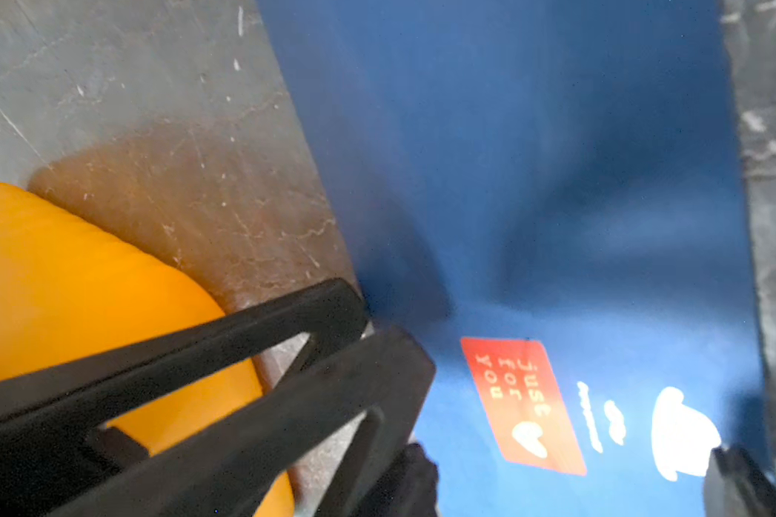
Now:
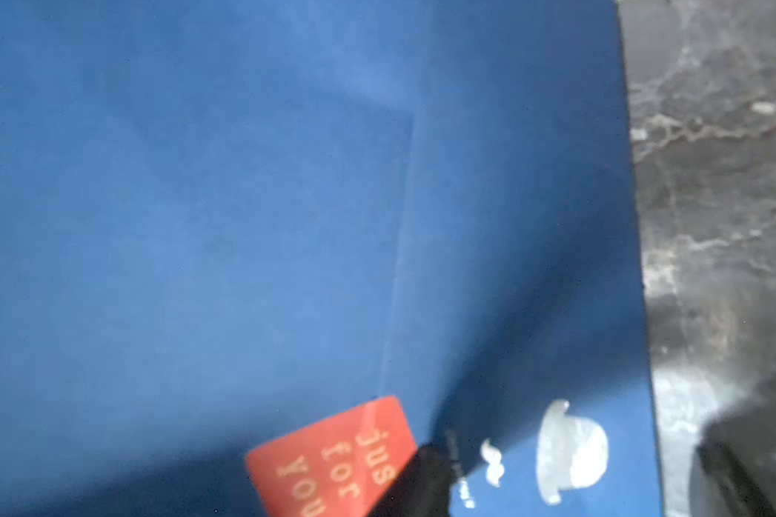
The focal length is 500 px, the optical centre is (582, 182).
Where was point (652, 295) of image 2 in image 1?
[768, 309]
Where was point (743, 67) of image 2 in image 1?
out of view
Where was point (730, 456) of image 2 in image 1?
on the gripper
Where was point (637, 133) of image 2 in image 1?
out of view
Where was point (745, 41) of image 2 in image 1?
out of view
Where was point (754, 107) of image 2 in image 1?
out of view
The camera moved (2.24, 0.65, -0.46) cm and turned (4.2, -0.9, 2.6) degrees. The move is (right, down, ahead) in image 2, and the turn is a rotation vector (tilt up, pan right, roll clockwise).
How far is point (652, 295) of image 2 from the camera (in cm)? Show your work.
In image 1: (768, 309)
Lens distortion: small, but non-square pixels can throw off triangulation
Estimated depth: about 8.9 cm
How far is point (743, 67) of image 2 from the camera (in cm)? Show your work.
In image 1: out of view, so can't triangulate
Estimated depth: about 7.1 cm
